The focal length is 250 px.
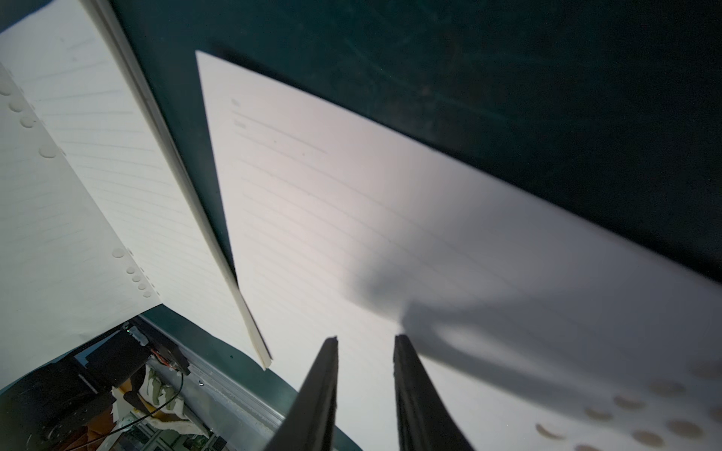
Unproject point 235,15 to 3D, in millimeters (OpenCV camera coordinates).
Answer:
(-34, -51, 69)

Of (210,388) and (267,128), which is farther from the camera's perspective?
(210,388)

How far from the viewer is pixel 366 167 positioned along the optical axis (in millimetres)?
71

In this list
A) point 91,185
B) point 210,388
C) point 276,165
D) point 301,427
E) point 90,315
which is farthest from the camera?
point 210,388

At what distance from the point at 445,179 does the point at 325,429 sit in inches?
3.01

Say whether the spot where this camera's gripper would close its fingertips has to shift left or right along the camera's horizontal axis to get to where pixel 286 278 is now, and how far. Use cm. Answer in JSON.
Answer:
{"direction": "left", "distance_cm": 3.5}

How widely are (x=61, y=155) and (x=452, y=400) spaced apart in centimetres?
27.6

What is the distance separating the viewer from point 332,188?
80 mm

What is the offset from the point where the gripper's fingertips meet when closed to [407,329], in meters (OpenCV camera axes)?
(0.018, -0.011, 0.001)

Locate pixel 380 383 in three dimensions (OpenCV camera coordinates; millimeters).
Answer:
(11, 77, 126)

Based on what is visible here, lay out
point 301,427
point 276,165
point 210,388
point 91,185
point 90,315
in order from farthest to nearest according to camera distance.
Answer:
point 210,388 → point 90,315 → point 91,185 → point 276,165 → point 301,427

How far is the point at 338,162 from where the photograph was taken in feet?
0.25

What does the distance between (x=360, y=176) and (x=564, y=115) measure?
4.7 centimetres

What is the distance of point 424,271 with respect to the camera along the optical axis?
79 mm

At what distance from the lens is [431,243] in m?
0.07

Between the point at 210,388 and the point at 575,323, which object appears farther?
the point at 210,388

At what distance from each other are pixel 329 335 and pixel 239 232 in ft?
0.21

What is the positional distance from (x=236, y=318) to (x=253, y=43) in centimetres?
15.7

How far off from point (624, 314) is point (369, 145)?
0.07 meters

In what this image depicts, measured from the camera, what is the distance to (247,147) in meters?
0.09

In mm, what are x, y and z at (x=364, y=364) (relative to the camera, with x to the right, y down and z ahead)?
(3, 68, 125)

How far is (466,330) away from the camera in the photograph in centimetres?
8.3

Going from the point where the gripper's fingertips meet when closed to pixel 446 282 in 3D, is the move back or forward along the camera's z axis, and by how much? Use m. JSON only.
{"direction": "back", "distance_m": 0.018}

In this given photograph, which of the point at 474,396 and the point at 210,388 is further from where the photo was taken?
the point at 210,388

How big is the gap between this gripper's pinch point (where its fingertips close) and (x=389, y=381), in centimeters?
3.7

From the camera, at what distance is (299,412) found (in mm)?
67

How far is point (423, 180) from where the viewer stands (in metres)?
0.07
